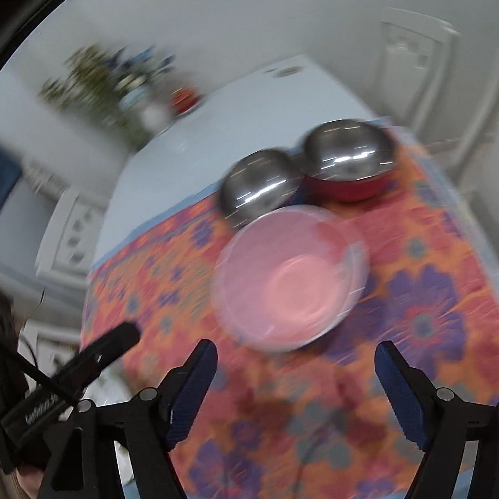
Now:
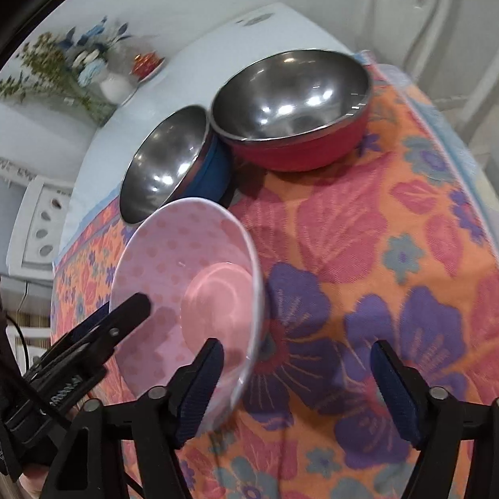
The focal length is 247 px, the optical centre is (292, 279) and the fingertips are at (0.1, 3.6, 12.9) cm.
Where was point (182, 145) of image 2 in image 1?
[266, 174]
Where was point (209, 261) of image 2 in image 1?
[291, 256]
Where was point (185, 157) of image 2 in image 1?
[267, 183]
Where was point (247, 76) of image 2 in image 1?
[315, 134]
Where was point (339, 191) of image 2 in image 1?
[376, 214]
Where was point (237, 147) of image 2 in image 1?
[312, 181]
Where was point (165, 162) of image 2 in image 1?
[252, 183]
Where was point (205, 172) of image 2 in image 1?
[298, 193]
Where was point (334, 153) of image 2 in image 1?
[373, 191]
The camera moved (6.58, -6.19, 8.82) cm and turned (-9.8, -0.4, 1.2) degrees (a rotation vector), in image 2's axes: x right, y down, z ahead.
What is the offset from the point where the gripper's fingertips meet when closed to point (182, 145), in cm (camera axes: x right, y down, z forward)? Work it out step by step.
Match in image 1: (266, 174)
Lens distortion: too large to triangulate
Depth by eye ≈ 19.0 cm
Right of the camera ≈ -10.3 cm
Down from the camera ≈ -12.5 cm
Offset = (right, down, depth) − fingertips = (-10.3, -12.5, 19.0) − (0.1, 3.6, 12.9) = (-10.4, -16.1, 6.1) cm
Between the fingers? no
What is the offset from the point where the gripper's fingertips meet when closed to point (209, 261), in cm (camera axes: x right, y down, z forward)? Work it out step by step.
Match in image 1: (291, 256)
Lens distortion: small
Corrected for the turn = (291, 256) rotated by (9.8, 0.4, -1.2) degrees = (292, 212)
Parallax in x = 292 − 209 = 83 px
Pixels from centre = 292 − 292 = 0 px
Depth = (focal length × move right − pixels from centre × move ahead) ÷ parallax = (247 × 6.58 − 0 × 8.82) ÷ 83 = (1625.26 − 0) ÷ 83 = 1625.26 ÷ 83 = 19.6 cm
Right of the camera ≈ -6.9 cm
Down from the camera ≈ -1.4 cm
Offset = (right, down, depth) − fingertips = (-6.9, -1.4, 19.6) − (0.1, 3.6, 12.9) = (-7.0, -5.0, 6.7) cm
Between the fingers? no
